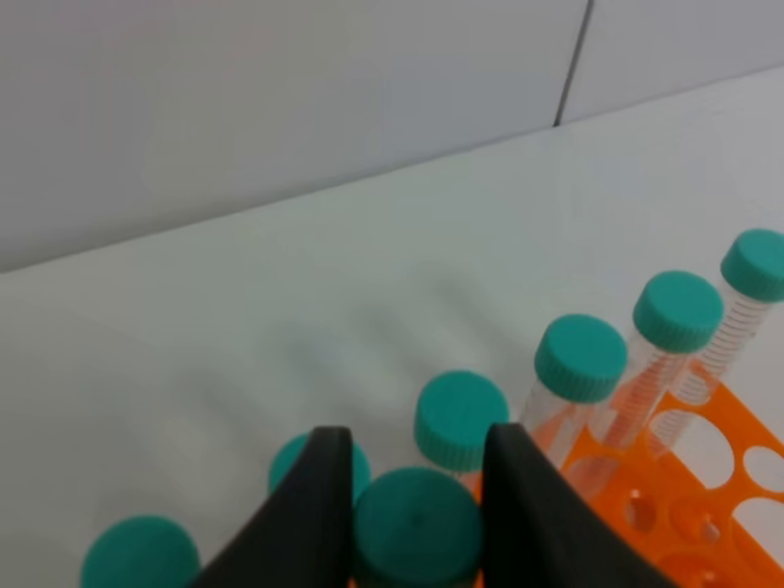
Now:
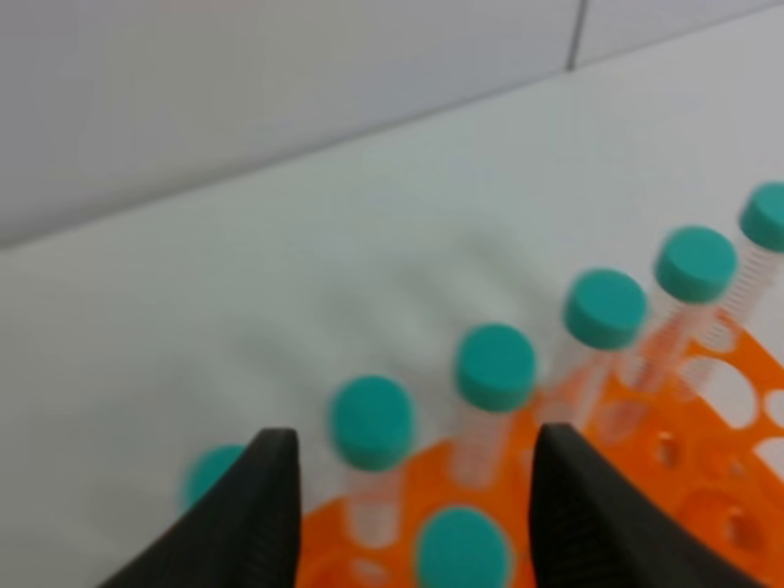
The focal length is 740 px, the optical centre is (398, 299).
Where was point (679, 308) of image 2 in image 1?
[658, 357]
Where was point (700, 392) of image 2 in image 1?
[672, 447]
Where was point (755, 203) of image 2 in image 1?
[738, 249]
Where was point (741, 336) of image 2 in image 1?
[717, 389]
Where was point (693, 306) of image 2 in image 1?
[674, 356]
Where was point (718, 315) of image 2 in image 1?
[695, 366]
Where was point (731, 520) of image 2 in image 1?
[705, 584]
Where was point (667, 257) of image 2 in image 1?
[647, 301]
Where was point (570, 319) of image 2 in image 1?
[540, 363]
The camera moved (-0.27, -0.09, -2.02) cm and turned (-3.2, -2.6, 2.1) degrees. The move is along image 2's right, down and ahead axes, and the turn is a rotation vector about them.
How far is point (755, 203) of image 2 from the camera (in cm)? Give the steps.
Match in image 1: (738, 249)
Lens distortion: small
Without the rotation = (738, 249) rotated by (3.2, 2.6, -2.1) degrees = (779, 192)
Disparity in x = 779 - 755 = 24 px
Pixels from centre = 779 - 398 = 381 px
Depth = (focal length · move right - pixels from centre · move ahead) / disparity = (740 · (-0.27) - 381 · (-2.02)) / 24 = (-199.8 - (-769.62)) / 24 = 569.82 / 24 = 23.7 cm
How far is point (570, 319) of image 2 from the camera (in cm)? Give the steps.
Match in image 1: (540, 363)
Lens distortion: small
Without the rotation = (540, 363) rotated by (3.2, 2.6, -2.1) degrees = (576, 316)
Disparity in x = 576 - 570 = 6 px, too small to triangulate
Estimated depth ≈ 21.2 cm
